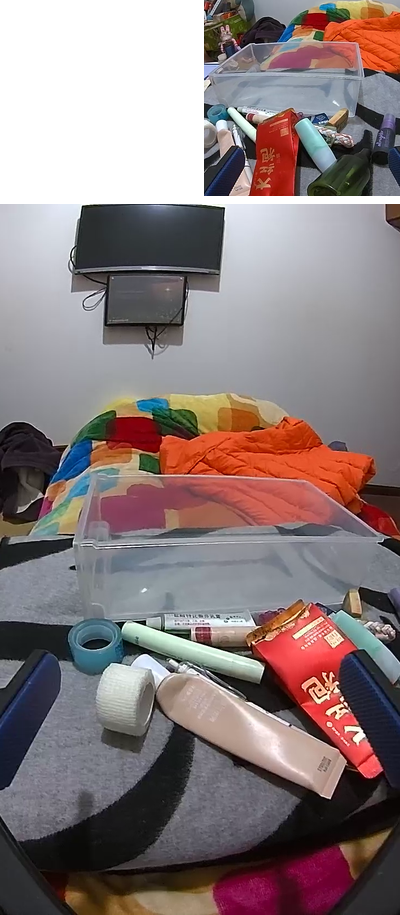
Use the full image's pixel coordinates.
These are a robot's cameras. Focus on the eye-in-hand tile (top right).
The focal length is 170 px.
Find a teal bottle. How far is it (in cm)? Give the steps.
Position in the image: (316, 144)
Edges: (306, 150), (323, 138)
Span in pixels = √((323 - 306)² + (150 - 138)²) = 21 px
Actual span ≈ 2.5 cm
Distance from the camera = focal length · actual span / span in pixels = 170 · 2.5 / 21 = 20.2 cm
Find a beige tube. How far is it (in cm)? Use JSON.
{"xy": [226, 139], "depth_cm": 21.6}
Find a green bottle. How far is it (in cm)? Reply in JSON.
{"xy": [341, 182], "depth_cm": 12.9}
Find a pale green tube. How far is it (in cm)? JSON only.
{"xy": [242, 123], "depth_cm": 24.6}
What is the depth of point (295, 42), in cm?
35.9
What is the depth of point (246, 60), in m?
0.364
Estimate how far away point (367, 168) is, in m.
0.157
